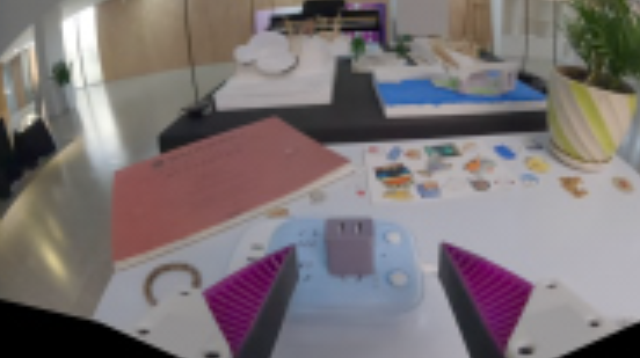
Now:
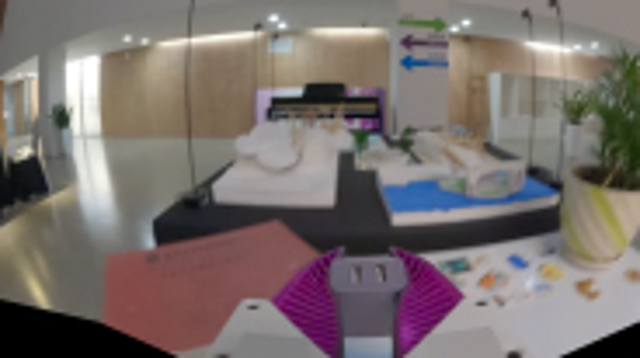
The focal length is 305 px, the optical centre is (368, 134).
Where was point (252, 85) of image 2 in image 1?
[250, 7]
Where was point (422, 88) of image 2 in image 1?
[422, 1]
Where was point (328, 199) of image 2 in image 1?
[325, 97]
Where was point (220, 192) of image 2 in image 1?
[222, 100]
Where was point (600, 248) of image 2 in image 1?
[586, 148]
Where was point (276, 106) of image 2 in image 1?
[276, 23]
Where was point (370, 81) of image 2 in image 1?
out of view
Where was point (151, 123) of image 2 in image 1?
[151, 58]
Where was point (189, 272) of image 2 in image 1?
[192, 169]
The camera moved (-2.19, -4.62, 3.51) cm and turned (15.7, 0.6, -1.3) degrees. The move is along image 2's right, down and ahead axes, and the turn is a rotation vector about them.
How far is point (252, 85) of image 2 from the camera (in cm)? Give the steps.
Same point in image 1: (250, 7)
Lens distortion: too large to triangulate
Estimated depth: about 488.2 cm
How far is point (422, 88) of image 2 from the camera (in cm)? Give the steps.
Same point in image 1: (422, 1)
Lens distortion: too large to triangulate
Estimated depth: about 329.6 cm
